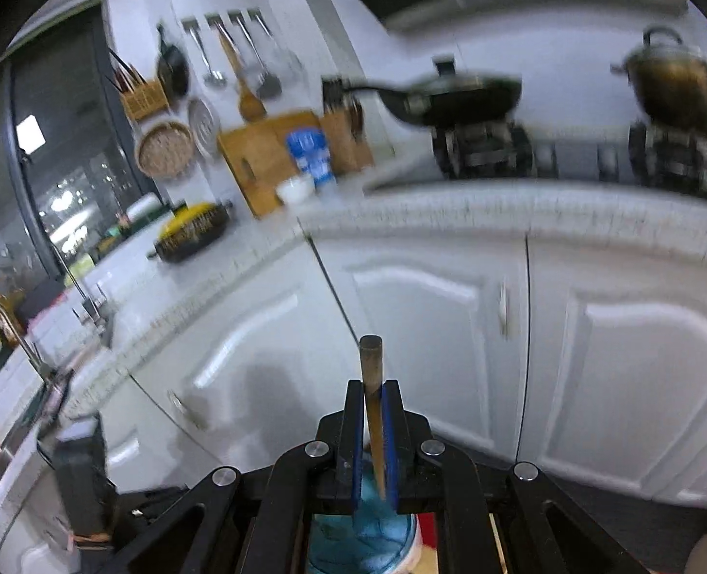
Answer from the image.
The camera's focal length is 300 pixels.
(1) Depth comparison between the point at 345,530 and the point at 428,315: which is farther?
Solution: the point at 428,315
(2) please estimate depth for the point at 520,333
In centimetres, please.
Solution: 41.5 centimeters
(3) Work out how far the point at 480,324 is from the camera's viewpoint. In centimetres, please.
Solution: 46.7 centimeters
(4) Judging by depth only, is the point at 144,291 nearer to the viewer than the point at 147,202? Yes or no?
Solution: yes
